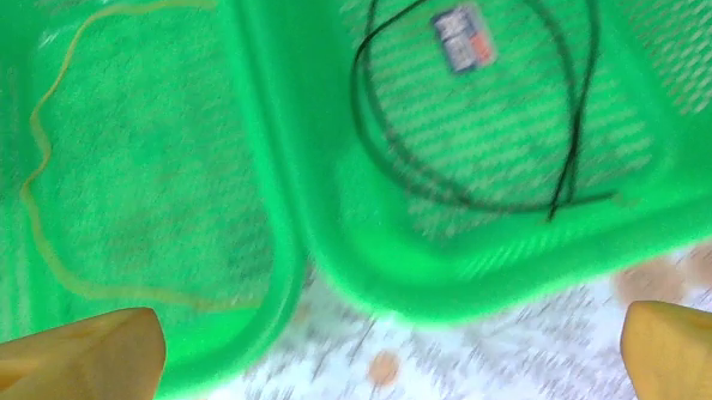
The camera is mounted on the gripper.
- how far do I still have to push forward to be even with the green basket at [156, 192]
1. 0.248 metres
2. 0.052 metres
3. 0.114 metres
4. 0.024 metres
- 1
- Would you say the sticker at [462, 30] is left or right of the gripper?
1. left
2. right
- 2
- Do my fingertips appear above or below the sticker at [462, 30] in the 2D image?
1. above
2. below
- 2
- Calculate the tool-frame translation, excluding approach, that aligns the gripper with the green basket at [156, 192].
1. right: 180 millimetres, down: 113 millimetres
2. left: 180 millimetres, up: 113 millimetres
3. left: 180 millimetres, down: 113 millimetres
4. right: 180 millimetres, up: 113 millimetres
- 3
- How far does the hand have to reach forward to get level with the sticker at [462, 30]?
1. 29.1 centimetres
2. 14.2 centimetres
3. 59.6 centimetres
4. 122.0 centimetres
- 1
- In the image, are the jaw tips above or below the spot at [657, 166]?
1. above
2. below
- 2
